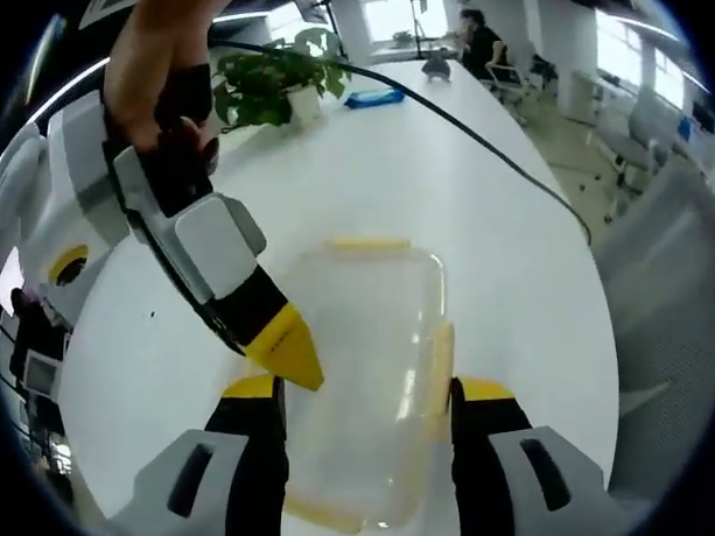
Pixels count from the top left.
**Please tell me the depth of the white table at (449,195) as seen from the camera. I need it in inches. Answer in JSON.**
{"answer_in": 11.4}

**I'd like to know which is nearer the camera: pixel (460,365) or pixel (224,191). Answer in JSON.**
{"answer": "pixel (460,365)"}

**What's the z-distance of pixel (526,159) from the camera (inches)? Answer in JSON.**
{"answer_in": 12.1}

**From this vantage point, how far off is the potted plant at (274,84) (inches)? Answer in JSON.**
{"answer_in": 16.7}

